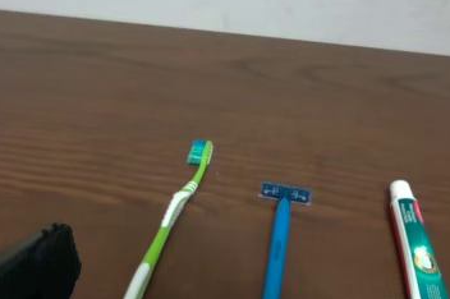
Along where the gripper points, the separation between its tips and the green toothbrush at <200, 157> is 22.8 centimetres.
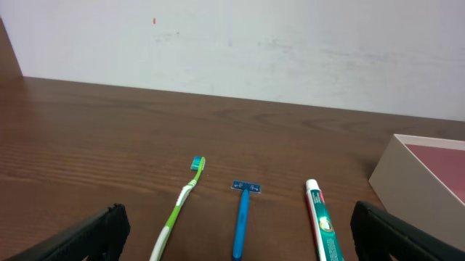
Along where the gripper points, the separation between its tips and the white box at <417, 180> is 15.6 centimetres.
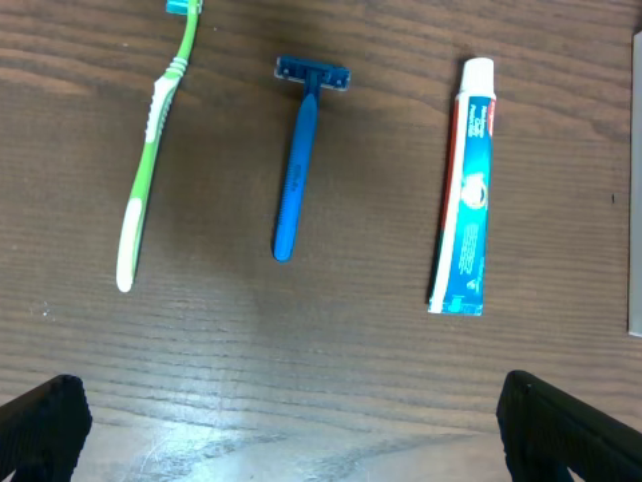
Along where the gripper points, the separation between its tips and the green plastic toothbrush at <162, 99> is 17.4 centimetres.
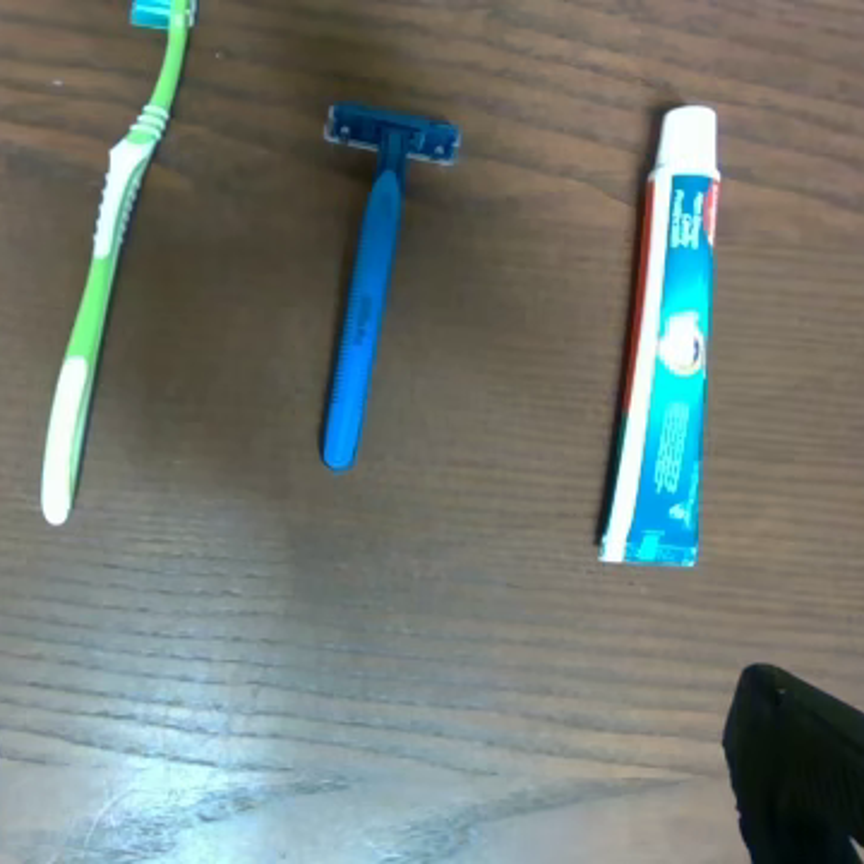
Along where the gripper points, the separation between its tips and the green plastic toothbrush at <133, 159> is 17.8 centimetres.
